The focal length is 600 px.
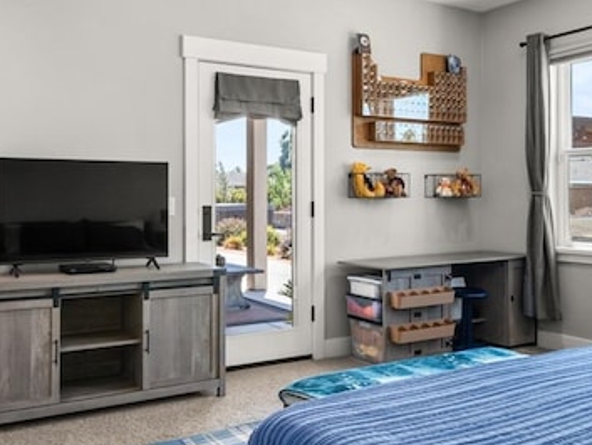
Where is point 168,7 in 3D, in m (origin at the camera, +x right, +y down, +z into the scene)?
(-0.82, -1.38, 3.74)

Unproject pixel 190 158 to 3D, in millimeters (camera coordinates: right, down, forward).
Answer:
(-691, -416, 3835)

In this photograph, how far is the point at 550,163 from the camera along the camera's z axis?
4954 mm

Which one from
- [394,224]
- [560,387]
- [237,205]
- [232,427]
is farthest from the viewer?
[394,224]

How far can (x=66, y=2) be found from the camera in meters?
3.36

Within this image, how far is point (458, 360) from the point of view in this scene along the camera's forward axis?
2.84 meters

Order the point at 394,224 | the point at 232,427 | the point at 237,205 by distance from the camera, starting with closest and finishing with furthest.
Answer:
the point at 232,427 → the point at 237,205 → the point at 394,224

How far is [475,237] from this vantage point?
215 inches

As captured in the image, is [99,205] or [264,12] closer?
[99,205]

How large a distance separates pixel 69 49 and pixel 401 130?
2632mm

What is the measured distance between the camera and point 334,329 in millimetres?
4577

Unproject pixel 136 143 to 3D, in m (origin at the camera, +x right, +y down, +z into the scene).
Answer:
(-1.00, -0.49, 3.64)

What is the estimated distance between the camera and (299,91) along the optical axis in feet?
14.1

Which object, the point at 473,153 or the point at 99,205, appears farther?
the point at 473,153

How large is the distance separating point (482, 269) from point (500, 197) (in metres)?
0.63

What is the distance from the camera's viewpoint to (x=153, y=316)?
331 centimetres

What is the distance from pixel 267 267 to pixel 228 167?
0.76 meters

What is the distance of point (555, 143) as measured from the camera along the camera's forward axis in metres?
4.97

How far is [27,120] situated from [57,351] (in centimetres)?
132

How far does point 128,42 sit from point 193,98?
0.54 metres

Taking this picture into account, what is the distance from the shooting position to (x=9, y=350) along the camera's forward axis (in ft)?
9.36

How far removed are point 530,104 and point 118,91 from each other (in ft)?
10.5

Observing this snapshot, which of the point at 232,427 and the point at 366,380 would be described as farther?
the point at 232,427
